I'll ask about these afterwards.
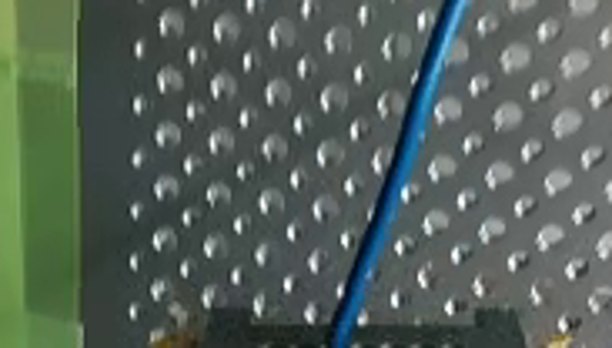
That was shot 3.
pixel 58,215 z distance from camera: 0.384 meters
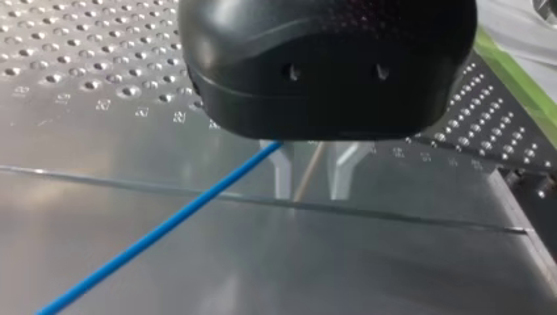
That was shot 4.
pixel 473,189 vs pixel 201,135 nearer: pixel 201,135
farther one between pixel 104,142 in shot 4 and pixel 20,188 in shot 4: pixel 104,142 in shot 4
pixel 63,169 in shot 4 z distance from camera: 0.180 meters
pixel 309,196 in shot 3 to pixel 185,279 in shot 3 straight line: 0.059 meters
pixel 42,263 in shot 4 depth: 0.148 meters
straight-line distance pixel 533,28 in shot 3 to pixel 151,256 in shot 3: 0.161 meters
